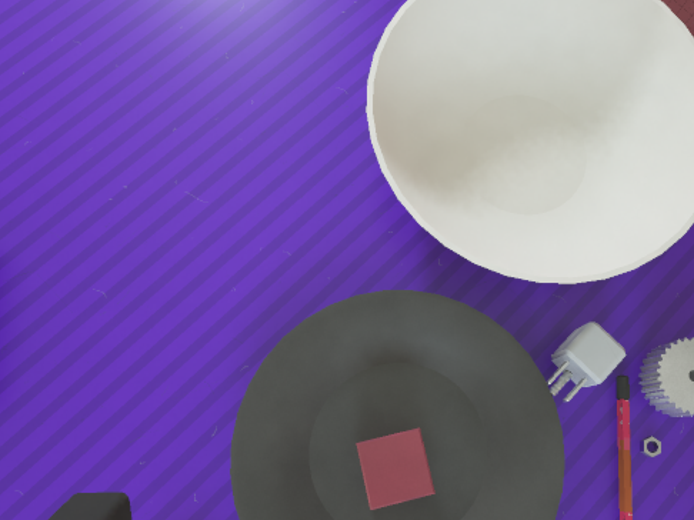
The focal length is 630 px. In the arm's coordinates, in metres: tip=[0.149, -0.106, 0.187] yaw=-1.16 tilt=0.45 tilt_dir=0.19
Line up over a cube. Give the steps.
Cube: pixel (394, 469)
Going straight down, the gripper lands at: (393, 465)
Offset right in the image: about 0.000 m
Offset up in the image: about -0.002 m
Image right, in the arm's axes = (cos(yaw), sin(yaw)) = (cos(-1.16), sin(-1.16)) = (0.399, -0.917)
Image up, in the arm's axes = (-sin(yaw), cos(yaw)) = (0.917, 0.399)
Move = offset right * image right + offset up * image up = 0.000 * (0.399, -0.917) + (-0.002) * (0.917, 0.399) = (-0.002, -0.001) m
Target = tip + move = (0.149, -0.106) + (-0.002, -0.001) = (0.147, -0.107) m
Distance to move = sqrt((-0.002)^2 + (-0.001)^2) = 0.002 m
Already lined up (within 0.02 m)? 0.002 < 0.02, so yes
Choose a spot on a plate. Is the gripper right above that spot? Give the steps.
Plate: pixel (380, 392)
Going straight down, the gripper lands at: (393, 465)
Offset right in the image: about -0.005 m
Offset up in the image: about 0.037 m
Image right, in the arm's axes = (cos(yaw), sin(yaw)) = (cos(-1.16), sin(-1.16)) = (0.399, -0.917)
Image up, in the arm's axes = (-sin(yaw), cos(yaw)) = (0.917, 0.399)
Move = offset right * image right + offset up * image up = -0.005 * (0.399, -0.917) + 0.037 * (0.917, 0.399) = (0.032, 0.019) m
Target = tip + move = (0.149, -0.106) + (0.032, 0.019) = (0.181, -0.087) m
Distance to move = sqrt(0.032^2 + 0.019^2) = 0.037 m
Lined up (within 0.02 m)? 0.037 >= 0.02, so no
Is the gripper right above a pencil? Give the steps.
Pencil: pixel (626, 500)
Going straight down, the gripper lands at: (393, 465)
Offset right in the image: about 0.123 m
Offset up in the image: about -0.023 m
Image right, in the arm's axes = (cos(yaw), sin(yaw)) = (cos(-1.16), sin(-1.16)) = (0.399, -0.917)
Image up, in the arm's axes = (-sin(yaw), cos(yaw)) = (0.917, 0.399)
Move = offset right * image right + offset up * image up = 0.123 * (0.399, -0.917) + (-0.023) * (0.917, 0.399) = (0.028, -0.122) m
Target = tip + move = (0.149, -0.106) + (0.028, -0.122) = (0.177, -0.228) m
Distance to move = sqrt(0.028^2 + (-0.122)^2) = 0.125 m
Lined up (within 0.02 m)? 0.125 >= 0.02, so no
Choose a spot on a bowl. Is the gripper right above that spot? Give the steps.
Bowl: pixel (546, 117)
Going straight down, the gripper lands at: (393, 465)
Offset right in the image: about 0.097 m
Offset up in the image: about 0.199 m
Image right, in the arm's axes = (cos(yaw), sin(yaw)) = (cos(-1.16), sin(-1.16)) = (0.399, -0.917)
Image up, in the arm's axes = (-sin(yaw), cos(yaw)) = (0.917, 0.399)
Move = offset right * image right + offset up * image up = 0.097 * (0.399, -0.917) + 0.199 * (0.917, 0.399) = (0.221, -0.010) m
Target = tip + move = (0.149, -0.106) + (0.221, -0.010) = (0.370, -0.116) m
Distance to move = sqrt(0.221^2 + (-0.010)^2) = 0.221 m
Lined up (within 0.02 m)? 0.221 >= 0.02, so no
